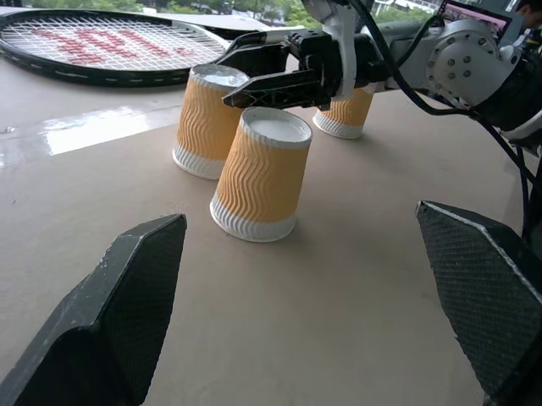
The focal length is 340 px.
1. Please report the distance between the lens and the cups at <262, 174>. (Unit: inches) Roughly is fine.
9 inches.
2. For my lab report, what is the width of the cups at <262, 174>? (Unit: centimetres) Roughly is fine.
6 centimetres.
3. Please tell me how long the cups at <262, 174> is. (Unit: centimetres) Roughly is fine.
10 centimetres.
